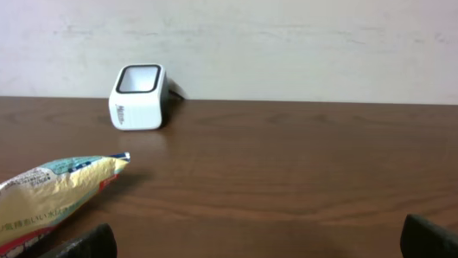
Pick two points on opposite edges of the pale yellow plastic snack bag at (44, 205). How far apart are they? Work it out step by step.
Physical size ~ 5.8 cm
Edge pixels: (22, 174), (57, 223)
Apparent size = sqrt((57 - 22)**2 + (223 - 174)**2) = 60 px
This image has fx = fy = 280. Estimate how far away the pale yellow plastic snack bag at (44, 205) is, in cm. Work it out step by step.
Depth = focal length * physical size / apparent size = 280 * 5.8 / 60 = 27.1 cm
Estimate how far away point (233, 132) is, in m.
0.487
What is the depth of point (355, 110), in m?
0.559
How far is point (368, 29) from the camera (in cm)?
51.8
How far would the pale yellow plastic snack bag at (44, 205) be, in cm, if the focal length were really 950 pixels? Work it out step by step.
Depth = focal length * physical size / apparent size = 950 * 5.8 / 60 = 91.8 cm
